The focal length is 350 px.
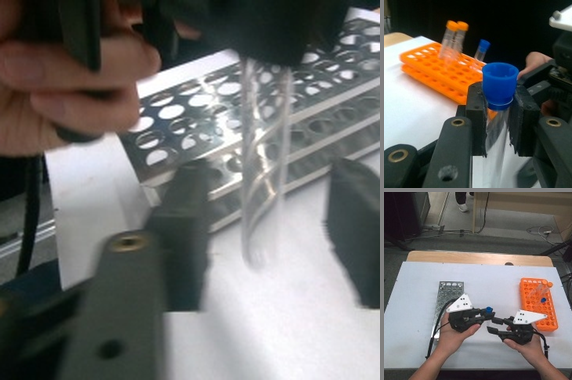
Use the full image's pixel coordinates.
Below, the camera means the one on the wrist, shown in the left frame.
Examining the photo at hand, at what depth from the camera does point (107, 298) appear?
0.061 m

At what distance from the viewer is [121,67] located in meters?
0.159

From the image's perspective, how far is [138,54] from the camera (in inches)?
6.40

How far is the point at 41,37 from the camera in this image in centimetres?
15.8

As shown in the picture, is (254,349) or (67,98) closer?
(67,98)

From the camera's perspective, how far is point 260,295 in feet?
0.680

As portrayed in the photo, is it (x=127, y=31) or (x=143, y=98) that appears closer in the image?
(x=127, y=31)

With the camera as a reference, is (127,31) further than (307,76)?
No

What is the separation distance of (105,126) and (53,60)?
3.5cm

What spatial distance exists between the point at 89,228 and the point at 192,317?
0.415 ft

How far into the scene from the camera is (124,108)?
174mm

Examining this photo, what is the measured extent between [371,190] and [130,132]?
18.7 cm

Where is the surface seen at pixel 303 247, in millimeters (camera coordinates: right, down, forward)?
(76, 39, 222)

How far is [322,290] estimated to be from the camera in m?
0.197

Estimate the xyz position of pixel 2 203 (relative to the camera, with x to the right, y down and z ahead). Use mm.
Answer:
(-779, 57, 1591)

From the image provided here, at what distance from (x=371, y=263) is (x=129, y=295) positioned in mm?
54

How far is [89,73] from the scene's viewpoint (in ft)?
0.511

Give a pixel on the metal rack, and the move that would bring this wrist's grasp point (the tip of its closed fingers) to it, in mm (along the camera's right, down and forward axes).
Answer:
(352,88), offset (81, -75, 106)

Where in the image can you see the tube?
[263,149]
